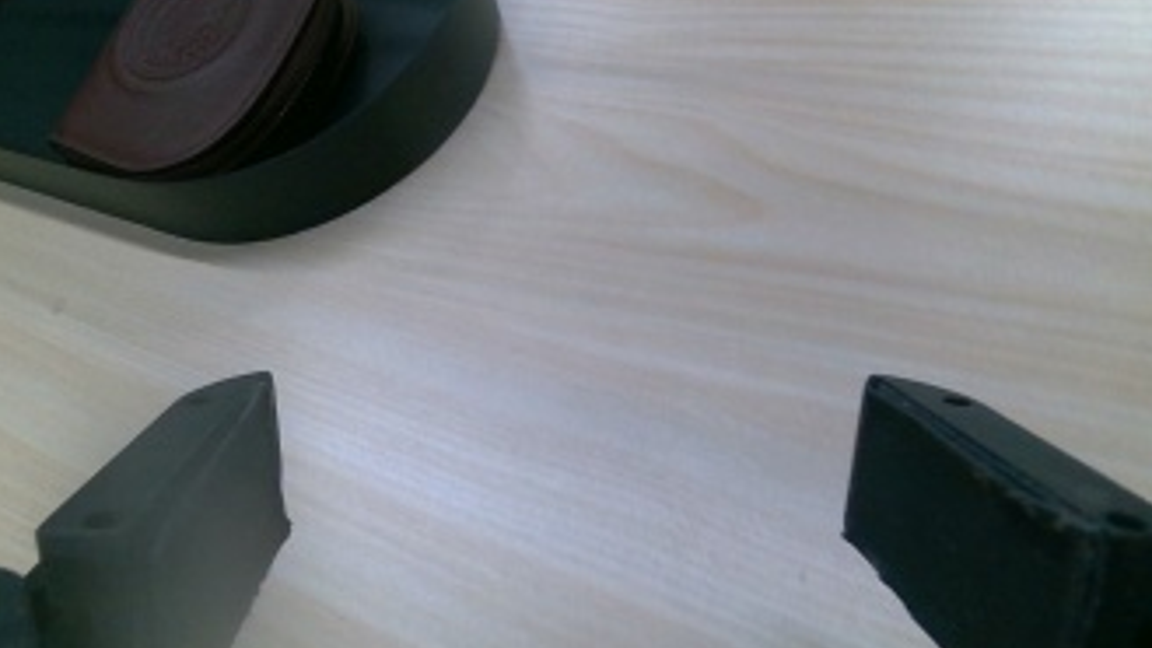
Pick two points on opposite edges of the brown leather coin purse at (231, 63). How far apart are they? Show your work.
True size: about 8.5 cm
Endpoints: (96, 63), (344, 63)
Size in the image = 344 - 96 = 248 px
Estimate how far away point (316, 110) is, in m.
0.250
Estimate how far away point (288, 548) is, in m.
0.186
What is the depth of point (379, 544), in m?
0.180
